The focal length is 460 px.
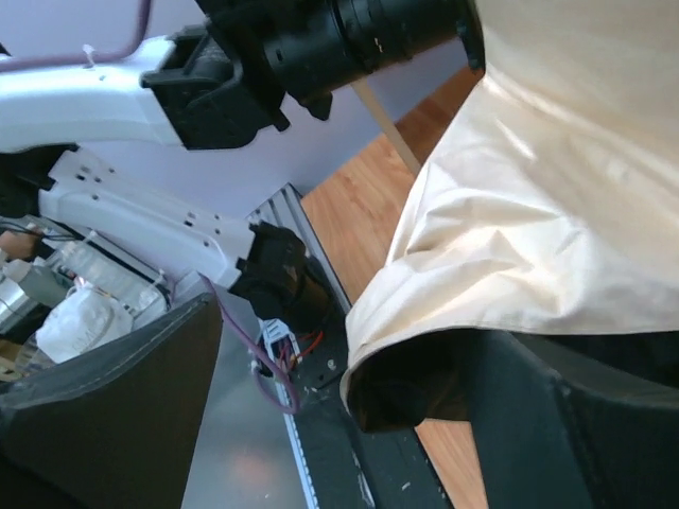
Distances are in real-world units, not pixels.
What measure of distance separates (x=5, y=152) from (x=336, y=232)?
1.336ft

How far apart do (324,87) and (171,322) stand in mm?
197

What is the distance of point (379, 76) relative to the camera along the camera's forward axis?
0.719 meters

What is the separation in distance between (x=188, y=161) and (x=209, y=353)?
2.142 feet

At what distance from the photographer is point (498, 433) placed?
0.109 m

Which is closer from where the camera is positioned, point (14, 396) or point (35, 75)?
point (14, 396)

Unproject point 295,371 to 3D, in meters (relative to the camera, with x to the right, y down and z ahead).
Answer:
(-0.054, 0.142, 0.552)

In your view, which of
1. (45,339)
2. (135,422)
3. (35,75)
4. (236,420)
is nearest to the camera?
(135,422)

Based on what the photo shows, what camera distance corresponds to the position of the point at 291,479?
1.558 feet

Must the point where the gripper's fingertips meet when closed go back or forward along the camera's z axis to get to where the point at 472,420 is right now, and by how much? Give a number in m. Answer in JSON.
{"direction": "back", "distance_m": 0.020}

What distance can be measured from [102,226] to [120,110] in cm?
16.2

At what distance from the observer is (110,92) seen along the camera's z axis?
0.300 metres

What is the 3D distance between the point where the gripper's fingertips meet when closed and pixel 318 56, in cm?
16.4

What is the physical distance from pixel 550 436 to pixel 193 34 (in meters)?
0.318

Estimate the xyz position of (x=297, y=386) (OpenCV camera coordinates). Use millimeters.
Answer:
(-50, 156, 539)

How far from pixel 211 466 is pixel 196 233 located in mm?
294

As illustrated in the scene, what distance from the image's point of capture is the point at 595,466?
68mm

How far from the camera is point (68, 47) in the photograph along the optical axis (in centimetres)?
58.5

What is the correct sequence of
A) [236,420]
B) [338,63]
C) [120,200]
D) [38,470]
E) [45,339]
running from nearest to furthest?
1. [38,470]
2. [338,63]
3. [120,200]
4. [236,420]
5. [45,339]

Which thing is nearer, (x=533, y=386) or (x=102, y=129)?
(x=533, y=386)

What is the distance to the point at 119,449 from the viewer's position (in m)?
0.083

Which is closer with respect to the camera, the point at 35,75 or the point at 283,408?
the point at 35,75

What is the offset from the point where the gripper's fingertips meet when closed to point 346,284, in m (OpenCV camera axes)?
(0.016, 0.022, 0.448)

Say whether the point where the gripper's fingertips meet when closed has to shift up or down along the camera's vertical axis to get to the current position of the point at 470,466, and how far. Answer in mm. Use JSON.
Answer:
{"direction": "down", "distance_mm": 163}

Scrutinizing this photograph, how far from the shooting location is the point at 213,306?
14.5cm

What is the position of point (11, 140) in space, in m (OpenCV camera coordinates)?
(-0.260, -0.090, 0.355)

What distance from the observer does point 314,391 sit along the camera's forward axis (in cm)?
51.9
